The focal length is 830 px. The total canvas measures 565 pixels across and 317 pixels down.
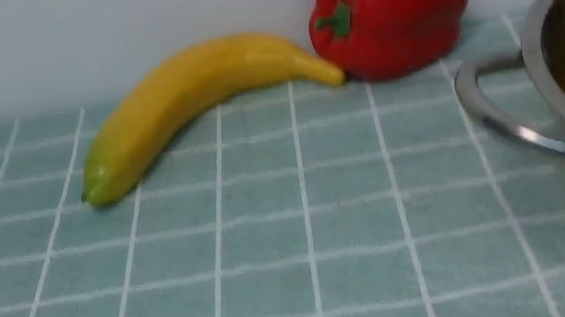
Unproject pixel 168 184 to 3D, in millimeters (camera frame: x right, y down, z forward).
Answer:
(-59, 13, 429)

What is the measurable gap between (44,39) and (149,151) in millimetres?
111

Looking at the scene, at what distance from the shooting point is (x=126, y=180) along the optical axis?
0.423 metres

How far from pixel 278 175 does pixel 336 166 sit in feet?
0.096

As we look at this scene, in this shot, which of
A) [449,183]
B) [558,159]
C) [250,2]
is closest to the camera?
[558,159]

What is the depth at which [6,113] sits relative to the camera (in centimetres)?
51.6

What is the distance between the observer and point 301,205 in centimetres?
39.8

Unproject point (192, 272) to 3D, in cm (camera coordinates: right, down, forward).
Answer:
(-4.0, 5.1, 37.0)

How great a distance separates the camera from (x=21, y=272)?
389 millimetres

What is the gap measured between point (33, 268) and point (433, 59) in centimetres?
24.6

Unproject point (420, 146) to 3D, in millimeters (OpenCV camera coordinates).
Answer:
(68, -6, 422)

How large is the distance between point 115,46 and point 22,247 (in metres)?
0.149

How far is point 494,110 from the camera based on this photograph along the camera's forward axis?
316mm

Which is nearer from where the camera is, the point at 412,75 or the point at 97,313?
the point at 97,313

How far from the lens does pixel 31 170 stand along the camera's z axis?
46.2 centimetres

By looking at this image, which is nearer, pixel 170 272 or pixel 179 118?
pixel 170 272

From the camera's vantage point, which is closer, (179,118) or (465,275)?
(465,275)

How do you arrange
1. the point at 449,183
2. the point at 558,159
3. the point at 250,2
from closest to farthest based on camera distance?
the point at 558,159, the point at 449,183, the point at 250,2

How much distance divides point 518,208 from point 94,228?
200 millimetres

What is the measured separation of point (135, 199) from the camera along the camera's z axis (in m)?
0.424

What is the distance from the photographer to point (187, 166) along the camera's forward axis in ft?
1.447

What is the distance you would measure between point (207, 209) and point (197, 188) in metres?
0.020

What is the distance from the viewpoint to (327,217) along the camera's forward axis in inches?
15.19
